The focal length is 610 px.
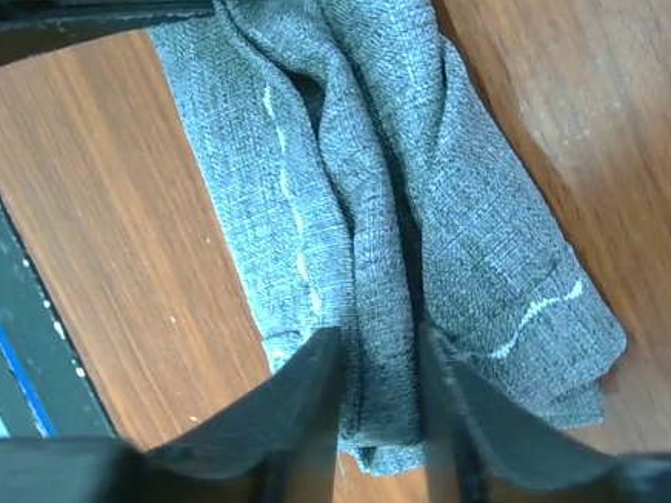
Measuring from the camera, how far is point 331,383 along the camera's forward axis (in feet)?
0.38

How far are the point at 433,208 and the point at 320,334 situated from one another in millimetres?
40

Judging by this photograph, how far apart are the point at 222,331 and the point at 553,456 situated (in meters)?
0.18

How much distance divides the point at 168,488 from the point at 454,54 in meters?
0.12

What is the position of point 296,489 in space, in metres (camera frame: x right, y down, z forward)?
(-0.005, 0.031, 0.077)

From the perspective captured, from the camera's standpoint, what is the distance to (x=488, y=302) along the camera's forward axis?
5.74 inches

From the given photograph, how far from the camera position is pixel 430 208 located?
0.475 ft

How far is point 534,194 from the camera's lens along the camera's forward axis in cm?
14.3

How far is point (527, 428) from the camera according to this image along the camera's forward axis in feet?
0.27

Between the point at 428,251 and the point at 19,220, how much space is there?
0.23 metres

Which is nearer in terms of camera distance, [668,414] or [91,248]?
[668,414]

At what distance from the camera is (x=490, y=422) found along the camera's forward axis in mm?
85

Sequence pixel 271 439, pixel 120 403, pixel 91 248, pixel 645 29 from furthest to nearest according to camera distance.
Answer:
pixel 120 403, pixel 91 248, pixel 645 29, pixel 271 439

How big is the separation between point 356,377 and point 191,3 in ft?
0.32

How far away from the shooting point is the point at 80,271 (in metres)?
0.28

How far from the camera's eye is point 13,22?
11.5 centimetres

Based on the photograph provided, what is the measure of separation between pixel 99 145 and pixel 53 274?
0.09m

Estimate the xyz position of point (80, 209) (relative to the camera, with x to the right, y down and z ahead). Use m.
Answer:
(-0.109, -0.018, 0.268)

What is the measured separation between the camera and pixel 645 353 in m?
0.14

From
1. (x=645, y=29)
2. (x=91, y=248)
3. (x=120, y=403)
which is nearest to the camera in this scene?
(x=645, y=29)

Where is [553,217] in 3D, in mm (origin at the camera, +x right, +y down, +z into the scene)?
(53, -8, 144)

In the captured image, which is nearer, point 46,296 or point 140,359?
point 140,359

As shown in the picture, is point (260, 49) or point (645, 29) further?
point (260, 49)
